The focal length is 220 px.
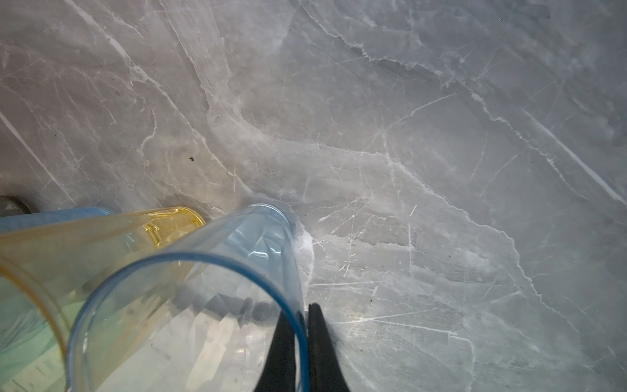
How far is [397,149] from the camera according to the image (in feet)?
0.673

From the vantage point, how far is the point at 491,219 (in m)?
0.210

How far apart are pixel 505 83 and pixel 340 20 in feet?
0.517

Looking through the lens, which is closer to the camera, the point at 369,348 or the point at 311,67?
the point at 311,67

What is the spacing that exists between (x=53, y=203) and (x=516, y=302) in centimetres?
46.7

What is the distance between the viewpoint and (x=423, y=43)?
0.642ft

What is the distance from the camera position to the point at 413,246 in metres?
0.214

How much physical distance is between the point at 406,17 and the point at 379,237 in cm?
18.7

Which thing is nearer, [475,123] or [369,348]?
[475,123]

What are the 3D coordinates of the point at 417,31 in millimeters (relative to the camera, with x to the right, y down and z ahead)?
(99, -131, 195)

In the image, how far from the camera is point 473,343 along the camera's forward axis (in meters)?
0.223

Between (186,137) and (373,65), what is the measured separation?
183 mm

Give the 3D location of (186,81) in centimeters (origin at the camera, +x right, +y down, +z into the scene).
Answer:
(-11.0, -9.3, 20.3)

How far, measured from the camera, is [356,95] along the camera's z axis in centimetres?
20.1

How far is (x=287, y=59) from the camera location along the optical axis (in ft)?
0.654

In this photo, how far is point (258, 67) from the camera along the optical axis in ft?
0.658
